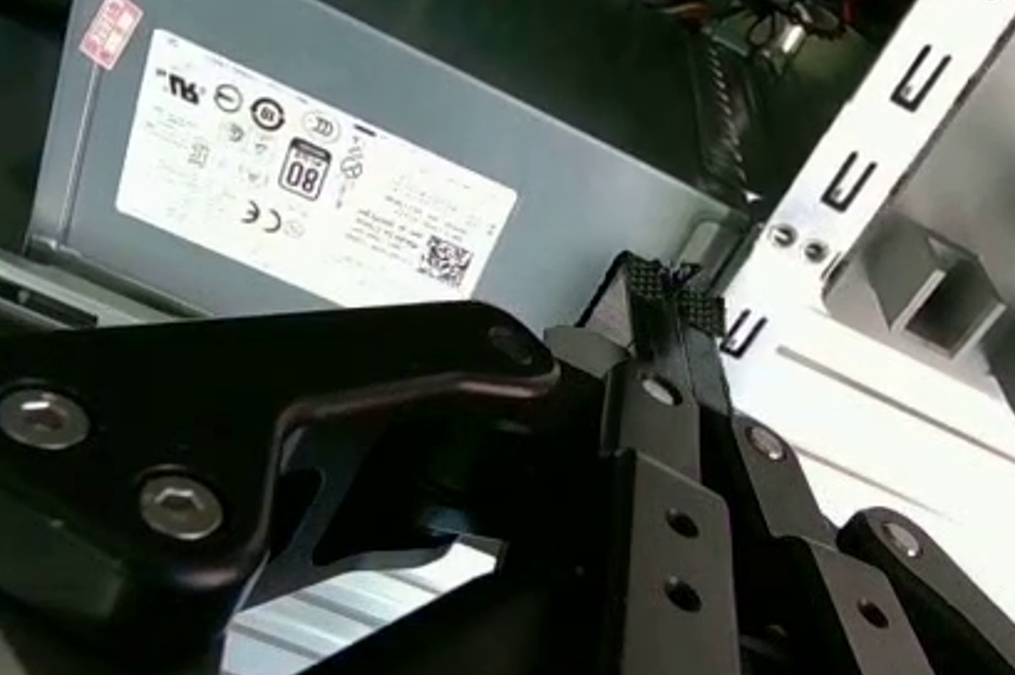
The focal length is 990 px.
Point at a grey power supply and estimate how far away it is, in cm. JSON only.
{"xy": [346, 95], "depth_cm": 19.5}
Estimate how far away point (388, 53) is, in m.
0.19
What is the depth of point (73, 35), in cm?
19.1
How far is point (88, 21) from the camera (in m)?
0.19
